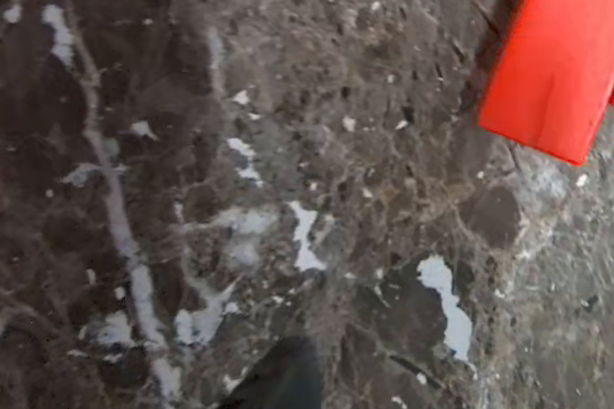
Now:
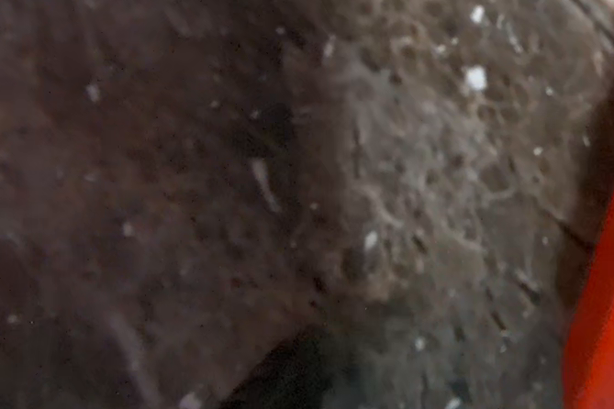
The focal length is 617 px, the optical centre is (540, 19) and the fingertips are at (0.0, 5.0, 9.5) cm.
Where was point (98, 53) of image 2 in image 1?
out of view
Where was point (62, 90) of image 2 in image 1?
out of view
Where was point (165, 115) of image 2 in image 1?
out of view
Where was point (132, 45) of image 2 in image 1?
out of view
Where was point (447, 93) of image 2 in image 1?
out of view
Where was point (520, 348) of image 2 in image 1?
[448, 90]
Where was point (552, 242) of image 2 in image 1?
[476, 24]
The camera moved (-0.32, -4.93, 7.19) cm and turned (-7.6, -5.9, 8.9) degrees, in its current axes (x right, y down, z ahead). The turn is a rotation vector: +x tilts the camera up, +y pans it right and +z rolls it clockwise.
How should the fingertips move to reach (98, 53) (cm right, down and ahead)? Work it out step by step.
Match in image 1: out of view, so can't triangulate
Estimated depth ≈ 8.2 cm
Right of the camera = (x - centre x) * depth / focal length = (98 - 540) * 8.2 / 617 = -5.9 cm
Down from the camera = (y - centre y) * depth / focal length = (53 - 19) * 8.2 / 617 = 0.5 cm
From the fingertips = (right, down, depth) - fingertips = (-5.9, 0.5, 8.2) - (0.0, 5.0, 9.5) = (-5.9, -4.5, -1.3) cm
Between the fingers? no
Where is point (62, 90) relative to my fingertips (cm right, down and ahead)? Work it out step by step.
Match in image 1: out of view, so can't triangulate
Estimated depth ≈ 8.3 cm
Right of the camera = (x - centre x) * depth / focal length = (62 - 540) * 8.3 / 617 = -6.4 cm
Down from the camera = (y - centre y) * depth / focal length = (90 - 19) * 8.3 / 617 = 1.0 cm
From the fingertips = (right, down, depth) - fingertips = (-6.4, 1.0, 8.3) - (0.0, 5.0, 9.5) = (-6.4, -4.0, -1.2) cm
Between the fingers? no
